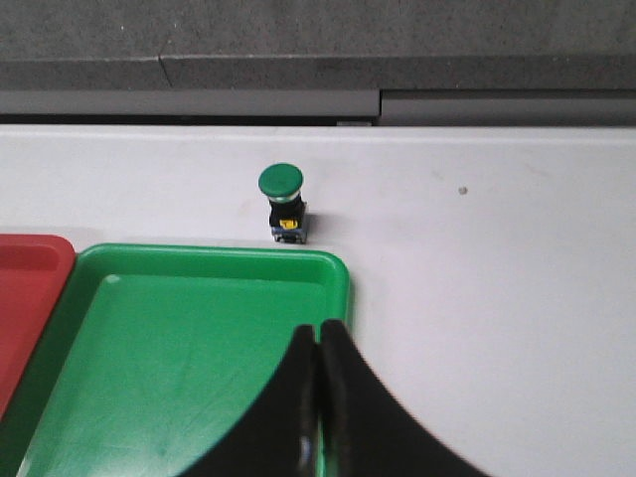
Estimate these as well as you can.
> left or right of the jaws: the green button
left
> Estimate how far the green tray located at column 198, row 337 sits to the left or right of the gripper tips. Roughly is fine.
0.10 m left
> How much farther forward along the tool axis is the green tray than the fingertips? Roughly is fine.
approximately 0.26 m
> How far forward is the green button, measured from the fingertips along where the gripper points? Roughly is fine.
approximately 0.30 m
